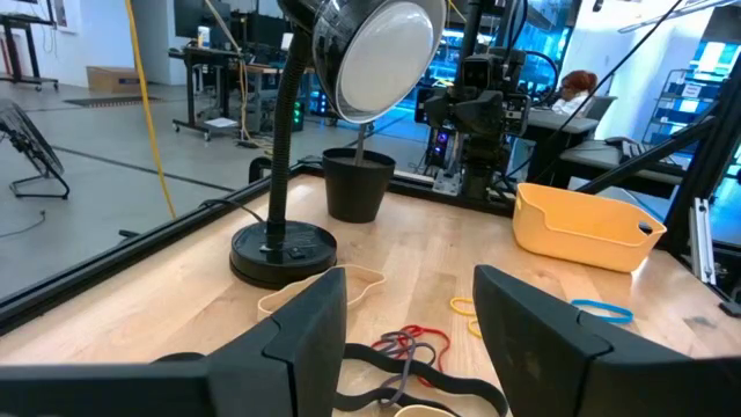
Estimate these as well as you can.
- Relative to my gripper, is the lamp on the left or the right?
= left
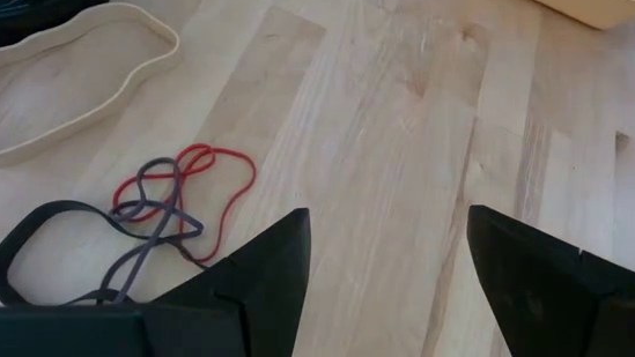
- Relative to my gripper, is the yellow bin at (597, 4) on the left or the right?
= right
